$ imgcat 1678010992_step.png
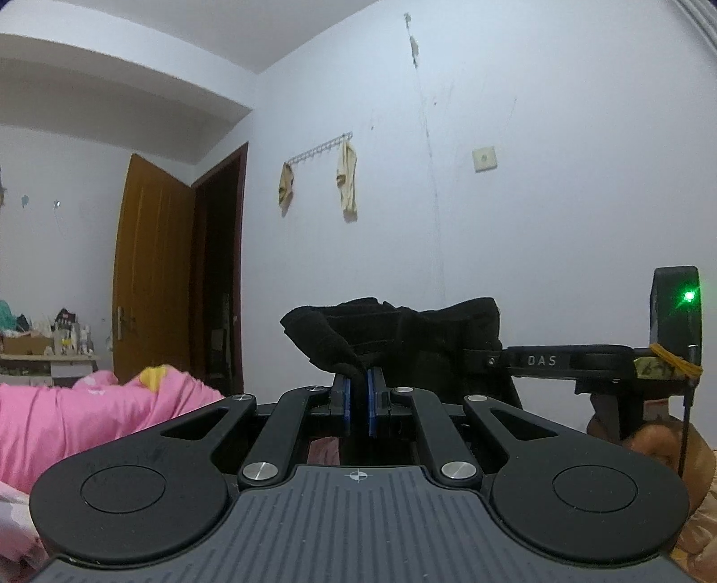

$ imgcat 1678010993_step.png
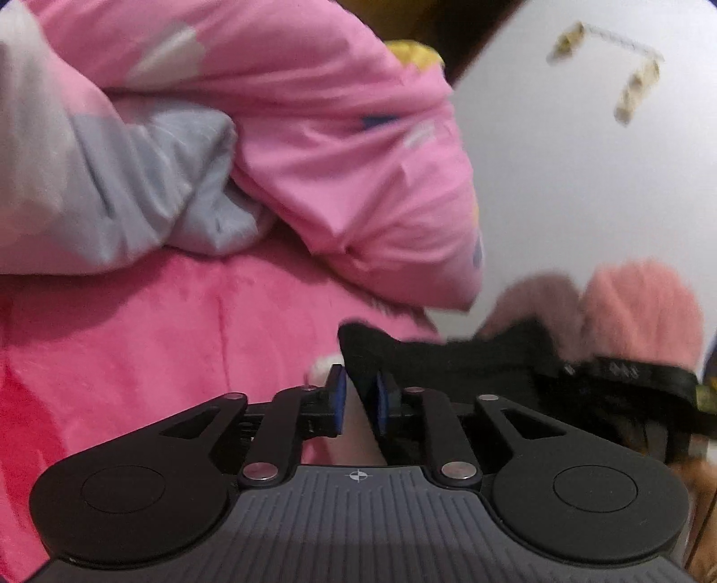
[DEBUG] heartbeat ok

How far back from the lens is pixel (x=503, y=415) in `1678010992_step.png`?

approx. 8.3 centimeters

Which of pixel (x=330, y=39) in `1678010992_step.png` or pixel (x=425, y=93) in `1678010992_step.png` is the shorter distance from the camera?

pixel (x=425, y=93) in `1678010992_step.png`

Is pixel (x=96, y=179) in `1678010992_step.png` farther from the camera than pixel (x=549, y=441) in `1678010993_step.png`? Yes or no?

yes

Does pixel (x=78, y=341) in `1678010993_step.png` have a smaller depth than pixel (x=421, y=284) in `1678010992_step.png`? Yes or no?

yes

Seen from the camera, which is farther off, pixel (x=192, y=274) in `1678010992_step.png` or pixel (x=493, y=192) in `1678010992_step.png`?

pixel (x=192, y=274) in `1678010992_step.png`

